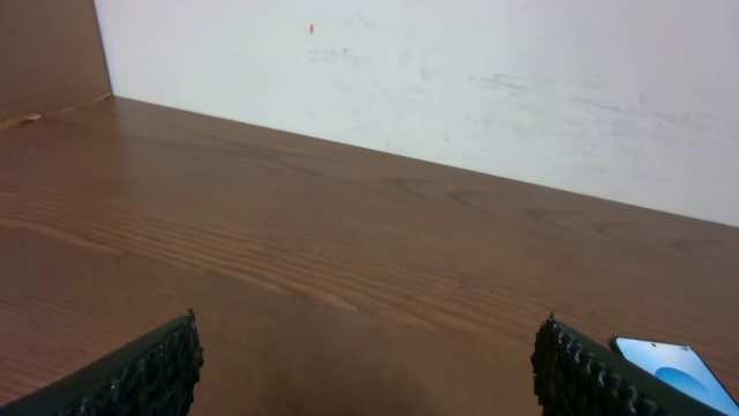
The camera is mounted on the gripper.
The up/down move of the end effector in its own frame that lines it up with the phone is 18.3 cm down.
In this image, the phone sits on the gripper's right.
